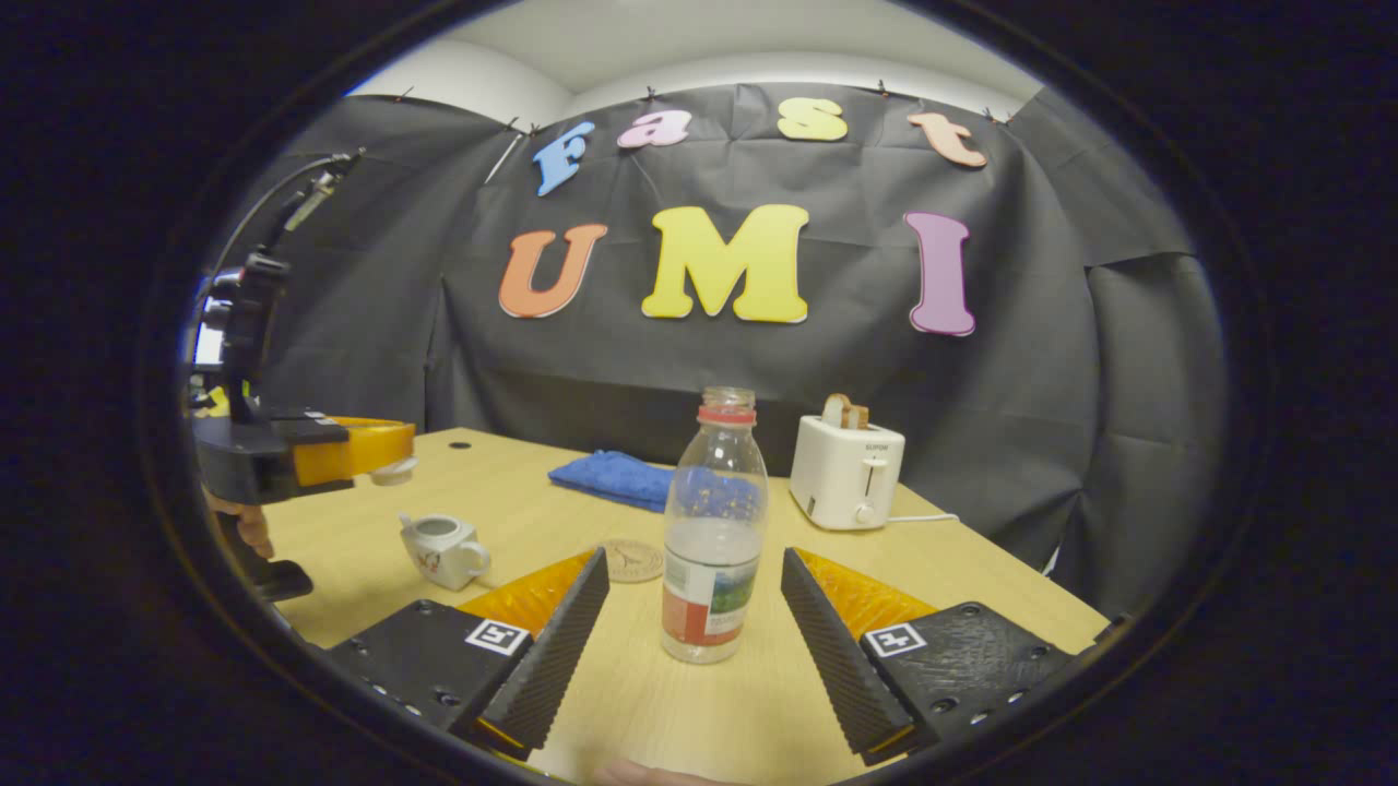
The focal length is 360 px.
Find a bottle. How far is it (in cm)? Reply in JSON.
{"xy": [715, 505], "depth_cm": 19.3}
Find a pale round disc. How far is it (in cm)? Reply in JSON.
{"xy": [634, 558], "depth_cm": 37.4}
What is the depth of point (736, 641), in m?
0.225
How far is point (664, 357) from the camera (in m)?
0.779
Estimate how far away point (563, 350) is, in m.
0.797
